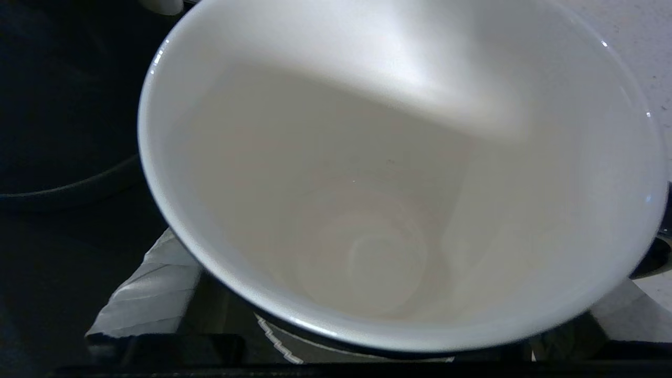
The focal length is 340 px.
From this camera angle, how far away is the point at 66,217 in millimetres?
153

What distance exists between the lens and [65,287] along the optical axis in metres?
0.143

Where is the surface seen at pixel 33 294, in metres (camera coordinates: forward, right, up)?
(0.141, -0.128, -0.043)

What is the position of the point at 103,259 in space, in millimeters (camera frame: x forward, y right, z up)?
(148, -103, -30)

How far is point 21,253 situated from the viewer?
146 mm

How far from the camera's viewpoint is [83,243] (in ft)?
0.489

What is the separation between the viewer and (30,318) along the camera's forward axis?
0.138m

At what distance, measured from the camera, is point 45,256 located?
0.146 meters

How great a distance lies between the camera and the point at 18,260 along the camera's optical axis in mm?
145

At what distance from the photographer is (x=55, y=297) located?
141 mm

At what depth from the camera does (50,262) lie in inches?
5.72
